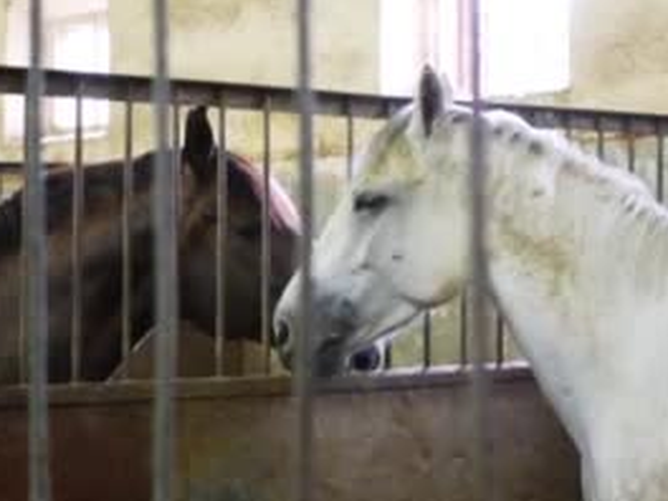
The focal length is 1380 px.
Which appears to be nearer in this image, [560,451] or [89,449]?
[89,449]

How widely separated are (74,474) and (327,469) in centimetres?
50

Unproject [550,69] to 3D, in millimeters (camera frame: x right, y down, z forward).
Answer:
(714, -597, 4546)

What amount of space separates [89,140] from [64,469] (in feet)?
13.6

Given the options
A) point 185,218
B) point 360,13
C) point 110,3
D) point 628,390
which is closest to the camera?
point 628,390

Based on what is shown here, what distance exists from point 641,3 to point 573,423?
2.31 metres

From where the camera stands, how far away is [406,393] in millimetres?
2711

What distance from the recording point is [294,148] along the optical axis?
17.4 ft

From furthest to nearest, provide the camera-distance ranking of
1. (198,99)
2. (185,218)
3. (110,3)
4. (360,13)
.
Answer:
(110,3)
(360,13)
(185,218)
(198,99)

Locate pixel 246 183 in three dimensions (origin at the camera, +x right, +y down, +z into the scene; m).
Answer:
(-0.20, -0.15, 3.17)

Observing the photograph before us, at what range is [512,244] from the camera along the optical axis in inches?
86.5

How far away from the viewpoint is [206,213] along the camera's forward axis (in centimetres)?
317

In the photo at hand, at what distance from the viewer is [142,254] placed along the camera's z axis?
10.1 feet

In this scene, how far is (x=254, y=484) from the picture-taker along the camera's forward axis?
2532 mm

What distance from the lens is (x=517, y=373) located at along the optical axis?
2.96 meters

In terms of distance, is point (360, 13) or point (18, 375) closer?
point (18, 375)

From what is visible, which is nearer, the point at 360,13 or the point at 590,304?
the point at 590,304

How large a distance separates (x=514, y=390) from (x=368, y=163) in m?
0.84

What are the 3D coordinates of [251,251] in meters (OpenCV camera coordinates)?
(-0.19, 0.00, 3.18)

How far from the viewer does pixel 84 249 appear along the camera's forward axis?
119 inches

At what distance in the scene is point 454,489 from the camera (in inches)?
108

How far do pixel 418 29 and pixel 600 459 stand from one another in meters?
3.17

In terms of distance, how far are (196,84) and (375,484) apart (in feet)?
2.73
